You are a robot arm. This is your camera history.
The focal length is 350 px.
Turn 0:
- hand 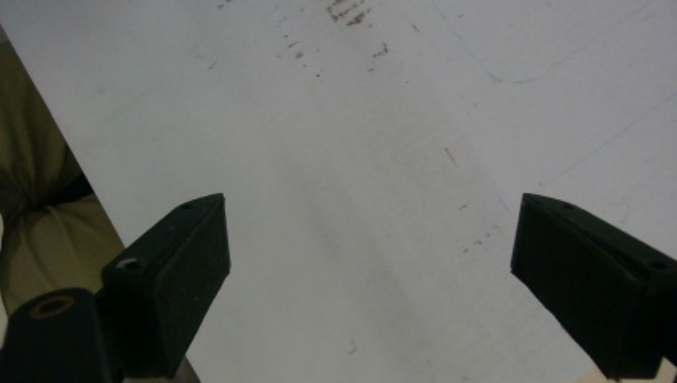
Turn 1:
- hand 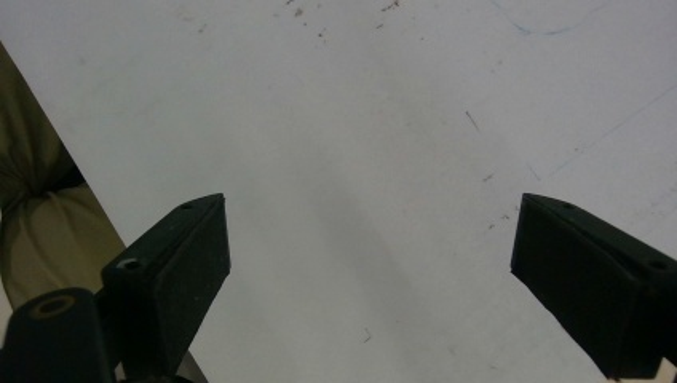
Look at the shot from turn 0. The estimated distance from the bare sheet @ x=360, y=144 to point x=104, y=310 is 21.6 cm.
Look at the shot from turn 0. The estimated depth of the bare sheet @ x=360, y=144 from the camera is 26.2 cm.
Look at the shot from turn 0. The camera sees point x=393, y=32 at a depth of 27.5 cm.
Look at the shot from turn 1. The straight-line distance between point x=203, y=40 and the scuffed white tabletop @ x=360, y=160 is 13.7 cm.
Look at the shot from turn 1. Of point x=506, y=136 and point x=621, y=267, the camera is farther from point x=506, y=136.
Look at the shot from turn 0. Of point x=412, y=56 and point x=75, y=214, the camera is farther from point x=75, y=214.
